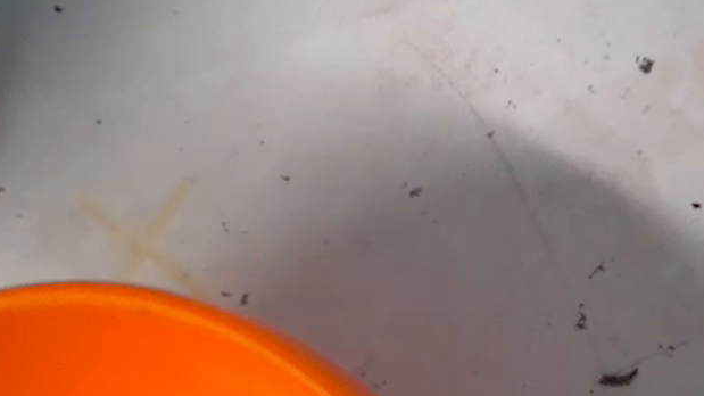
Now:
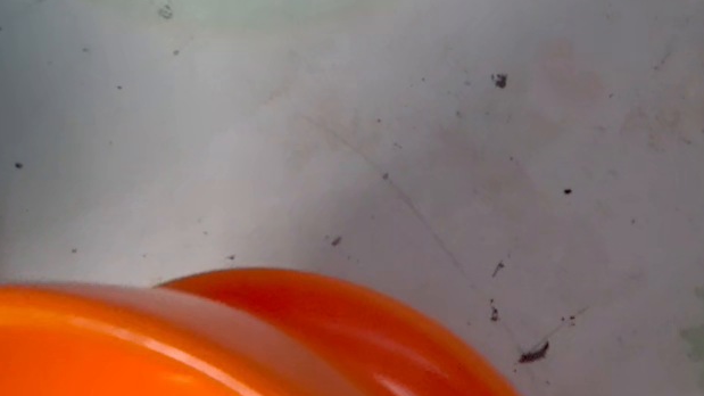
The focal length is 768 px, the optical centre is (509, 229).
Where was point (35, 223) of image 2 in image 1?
[61, 79]
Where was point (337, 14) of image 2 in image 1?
out of view
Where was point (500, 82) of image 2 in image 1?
[645, 66]
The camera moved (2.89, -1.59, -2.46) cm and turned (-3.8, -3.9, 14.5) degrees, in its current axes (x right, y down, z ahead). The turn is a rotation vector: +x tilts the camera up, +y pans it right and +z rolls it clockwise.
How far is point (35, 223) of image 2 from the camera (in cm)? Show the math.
Same point in image 1: (61, 79)
Lens distortion: small, but non-square pixels can throw off triangulation
Depth by eye ≈ 19.2 cm
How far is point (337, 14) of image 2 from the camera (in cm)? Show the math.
Same point in image 1: out of view, so can't triangulate
Depth by eye ≈ 17.9 cm
